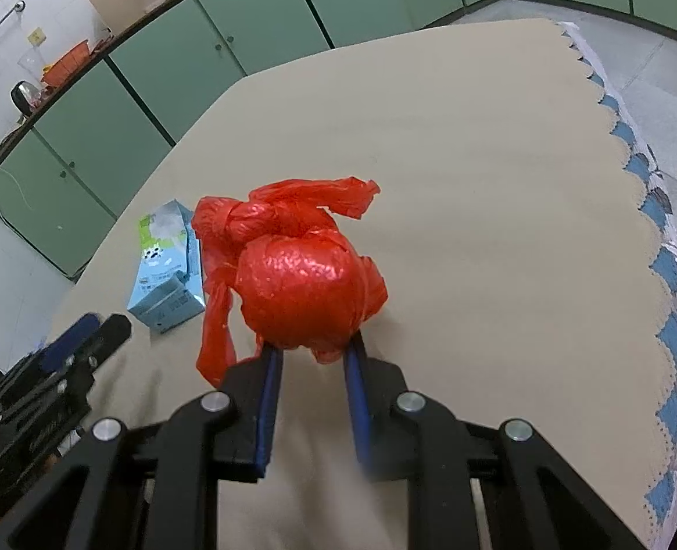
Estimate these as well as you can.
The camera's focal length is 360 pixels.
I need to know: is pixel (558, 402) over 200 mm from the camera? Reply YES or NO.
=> NO
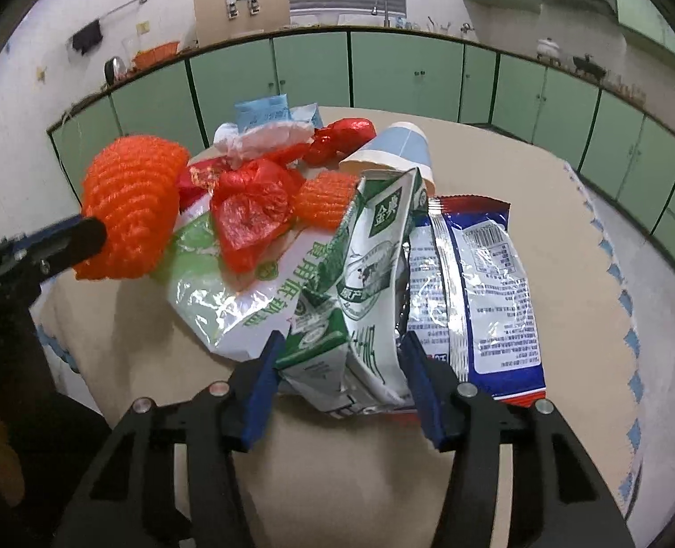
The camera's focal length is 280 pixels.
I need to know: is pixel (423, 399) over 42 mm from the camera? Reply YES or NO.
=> YES
